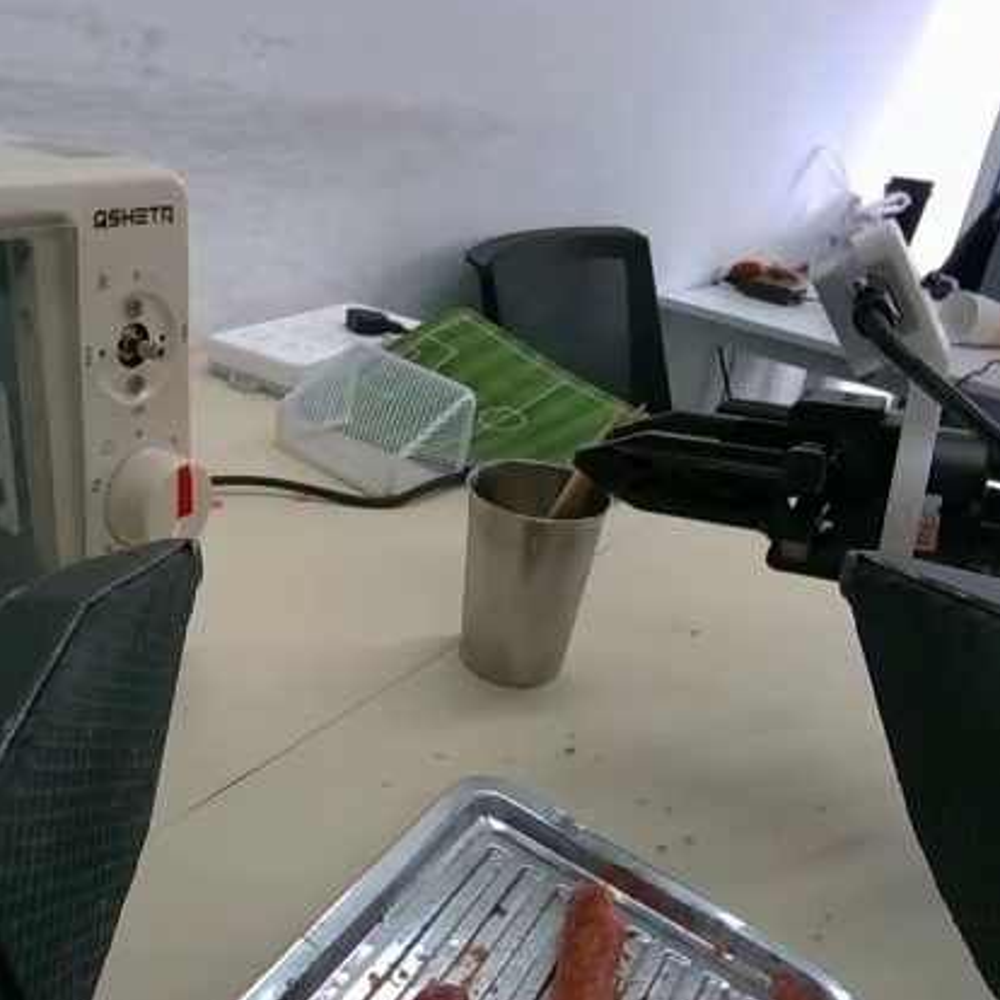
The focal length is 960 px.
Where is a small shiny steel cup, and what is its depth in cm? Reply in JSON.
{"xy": [525, 564], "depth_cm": 38.8}
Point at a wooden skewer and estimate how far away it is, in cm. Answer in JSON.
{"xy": [573, 493], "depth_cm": 39.9}
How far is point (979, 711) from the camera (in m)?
0.077
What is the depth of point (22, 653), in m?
0.070
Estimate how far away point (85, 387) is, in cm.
29.5
